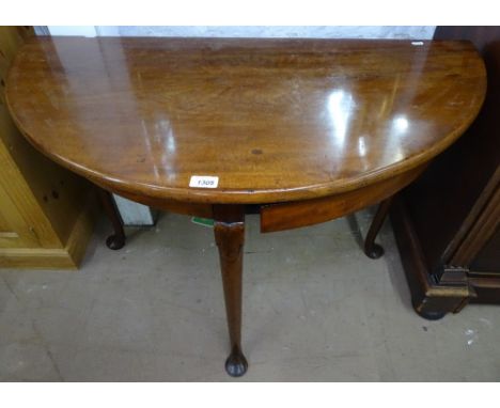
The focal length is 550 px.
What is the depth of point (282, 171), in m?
0.910
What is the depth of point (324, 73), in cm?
114.3
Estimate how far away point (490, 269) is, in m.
1.372
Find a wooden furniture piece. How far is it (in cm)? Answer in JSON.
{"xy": [245, 127], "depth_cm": 99.6}
